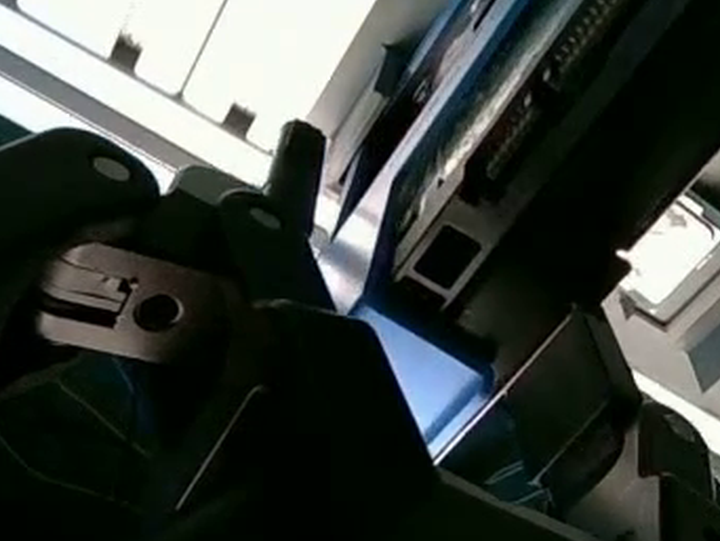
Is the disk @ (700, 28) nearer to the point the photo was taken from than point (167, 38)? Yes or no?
yes

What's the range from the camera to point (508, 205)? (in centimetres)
10.0cm

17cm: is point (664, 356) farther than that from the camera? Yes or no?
yes

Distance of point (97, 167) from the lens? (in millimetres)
105mm

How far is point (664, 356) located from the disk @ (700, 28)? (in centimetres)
21.3cm

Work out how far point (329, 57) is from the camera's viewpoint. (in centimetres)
25.3cm

